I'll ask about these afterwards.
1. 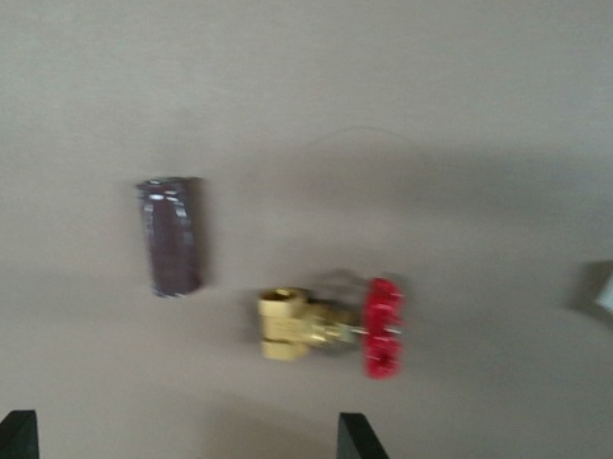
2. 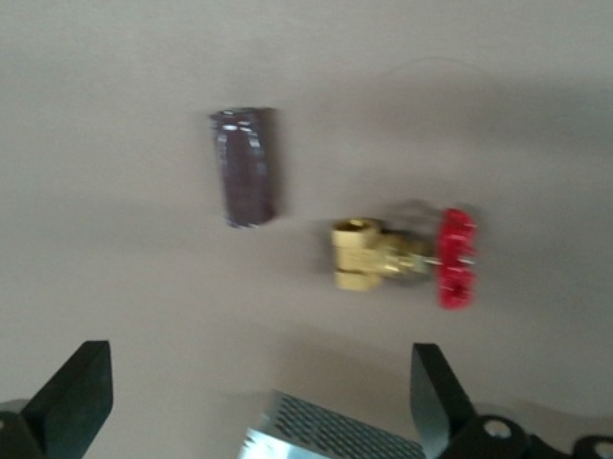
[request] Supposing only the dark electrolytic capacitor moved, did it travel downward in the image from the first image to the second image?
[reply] no
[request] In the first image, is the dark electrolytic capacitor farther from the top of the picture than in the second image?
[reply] yes
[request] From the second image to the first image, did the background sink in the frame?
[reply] yes
